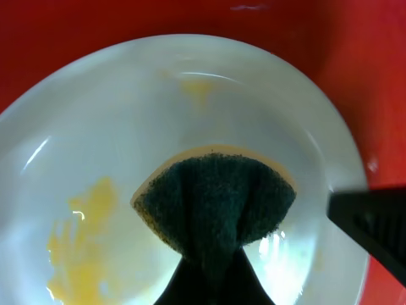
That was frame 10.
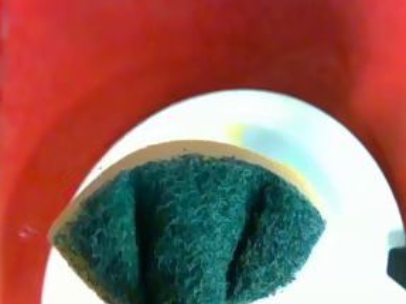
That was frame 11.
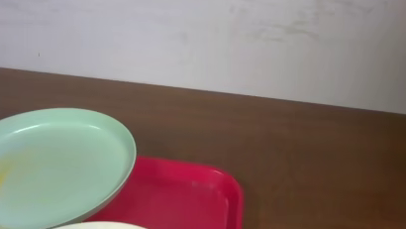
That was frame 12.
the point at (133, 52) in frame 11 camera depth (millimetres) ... 213
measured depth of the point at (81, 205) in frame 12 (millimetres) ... 331
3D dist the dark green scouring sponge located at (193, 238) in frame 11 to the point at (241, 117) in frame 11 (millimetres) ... 151
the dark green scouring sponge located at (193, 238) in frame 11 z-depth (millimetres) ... 79
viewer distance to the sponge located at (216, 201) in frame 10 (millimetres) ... 85
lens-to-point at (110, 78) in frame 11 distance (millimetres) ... 208
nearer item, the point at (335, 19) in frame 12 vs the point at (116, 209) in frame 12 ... point at (116, 209) in frame 12
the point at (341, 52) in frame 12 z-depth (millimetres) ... 579
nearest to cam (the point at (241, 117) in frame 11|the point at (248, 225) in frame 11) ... point at (248, 225) in frame 11
